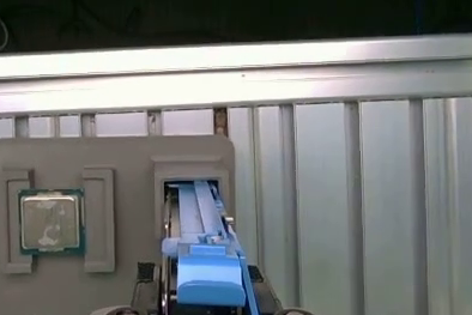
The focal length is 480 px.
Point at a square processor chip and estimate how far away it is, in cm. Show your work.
Pixel: (53, 222)
Opposite edges: (18, 222), (83, 220)
Apparent span = √((83 − 18)² + (222 − 220)²) = 65 px
True span ≈ 3.7 cm
Distance = focal length × true span / apparent span = 480 × 3.7 / 65 = 27.3 cm
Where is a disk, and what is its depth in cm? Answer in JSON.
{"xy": [203, 226], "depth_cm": 16.9}
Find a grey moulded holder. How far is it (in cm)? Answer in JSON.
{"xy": [113, 164], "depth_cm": 28.0}
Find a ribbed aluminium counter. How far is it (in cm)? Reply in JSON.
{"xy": [388, 200], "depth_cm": 29.2}
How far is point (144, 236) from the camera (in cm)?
28.2
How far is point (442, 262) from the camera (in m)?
0.29
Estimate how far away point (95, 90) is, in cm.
28.8
